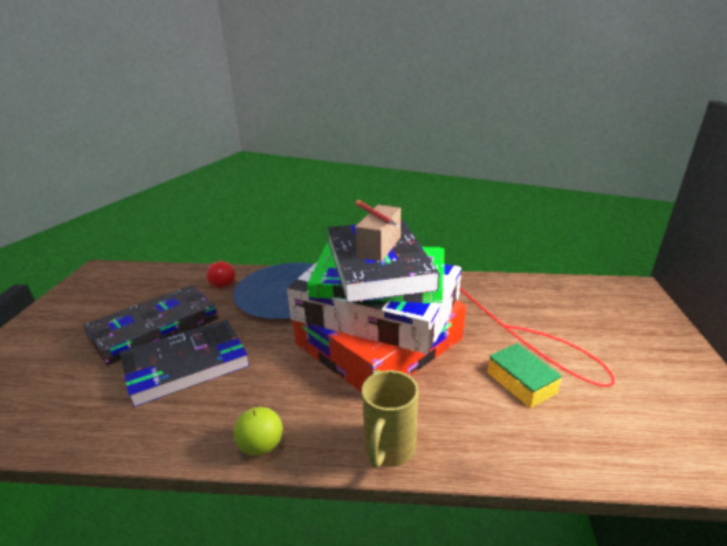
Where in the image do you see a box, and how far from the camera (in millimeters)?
[377, 233], 698 millimeters

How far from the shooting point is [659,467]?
1.966ft

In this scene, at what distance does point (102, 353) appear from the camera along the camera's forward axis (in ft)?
2.674

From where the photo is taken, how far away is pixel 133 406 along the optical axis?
0.739 m

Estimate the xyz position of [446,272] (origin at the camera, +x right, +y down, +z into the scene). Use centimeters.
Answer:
(14.5, -0.1, 80.0)

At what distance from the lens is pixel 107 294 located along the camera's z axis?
3.414 ft

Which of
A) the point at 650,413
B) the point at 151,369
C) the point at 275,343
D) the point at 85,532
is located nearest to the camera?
the point at 650,413

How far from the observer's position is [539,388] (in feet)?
2.255

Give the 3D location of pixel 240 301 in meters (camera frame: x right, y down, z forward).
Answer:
(-0.250, 0.058, 0.971)

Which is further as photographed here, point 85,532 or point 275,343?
point 85,532

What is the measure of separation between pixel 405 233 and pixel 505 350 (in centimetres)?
26.2

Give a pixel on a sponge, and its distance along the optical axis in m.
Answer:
[524, 375], 0.711 m

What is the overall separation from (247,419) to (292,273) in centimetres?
49.0

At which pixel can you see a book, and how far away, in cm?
[181, 361], 79.4 cm

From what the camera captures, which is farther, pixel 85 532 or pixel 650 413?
pixel 85 532

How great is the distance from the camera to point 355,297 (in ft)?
2.230

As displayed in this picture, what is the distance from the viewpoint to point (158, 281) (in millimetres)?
1081

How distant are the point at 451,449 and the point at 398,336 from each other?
18.1cm

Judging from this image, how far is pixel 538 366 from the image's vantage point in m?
0.726

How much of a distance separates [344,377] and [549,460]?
1.097 feet
